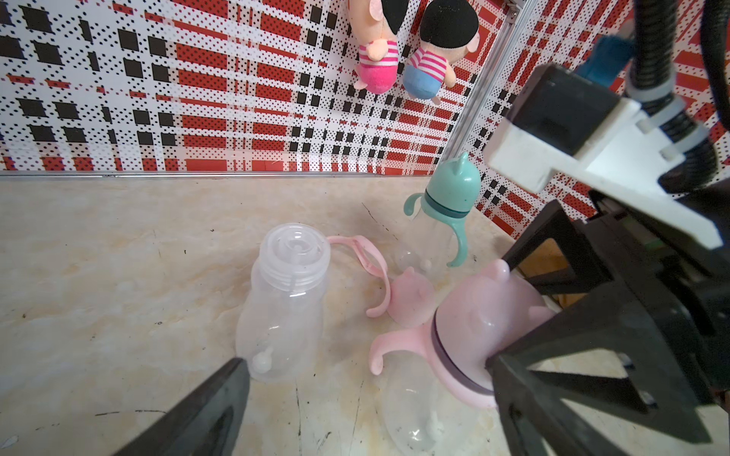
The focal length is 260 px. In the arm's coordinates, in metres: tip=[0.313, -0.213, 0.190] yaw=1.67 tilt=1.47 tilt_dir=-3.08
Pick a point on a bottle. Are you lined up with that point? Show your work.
Bottle: at (285, 312)
Going straight down, the gripper lands: below the picture
Offset right in the picture ≈ -0.042 m
Offset up in the picture ≈ 0.081 m
Picture right, in the arm's axes = (cos(yaw), sin(yaw)) = (cos(1.67), sin(1.67)) = (-0.099, 0.995)
Picture up, in the arm's axes = (-sin(yaw), cos(yaw)) = (-0.995, -0.099)
Move = offset right × picture right + offset up × picture up = -0.042 × (-0.099, 0.995) + 0.081 × (-0.995, -0.099) = (-0.076, -0.050) m
Target = tip + move = (0.313, -0.213) + (-0.076, -0.050) = (0.237, -0.263) m
Distance to move = √((-0.076)² + (-0.050)²) = 0.091 m
Lined up (within 0.02 m)? 0.091 ≥ 0.02, so no
